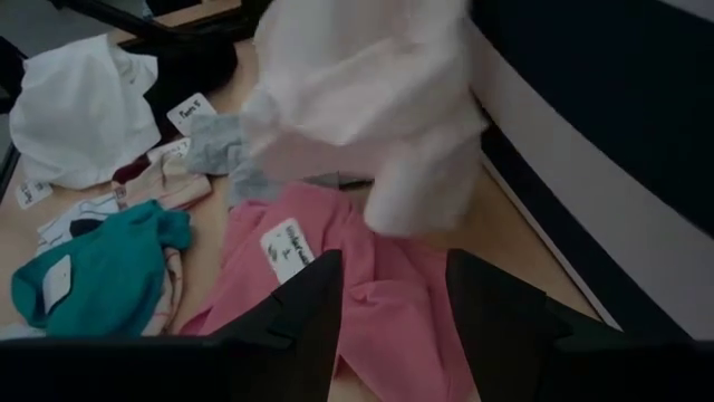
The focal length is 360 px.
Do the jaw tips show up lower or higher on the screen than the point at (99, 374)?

The jaw tips are higher in the image.

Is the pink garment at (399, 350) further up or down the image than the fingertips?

In the image, the pink garment at (399, 350) appears further down.

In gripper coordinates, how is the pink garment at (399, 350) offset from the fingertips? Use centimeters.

Looks like 1.4cm to the right, 10.8cm down and 8.2cm forward.

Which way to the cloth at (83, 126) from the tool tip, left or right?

Confirmed: left.

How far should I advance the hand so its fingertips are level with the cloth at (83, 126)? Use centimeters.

About 29.1cm along the axis.

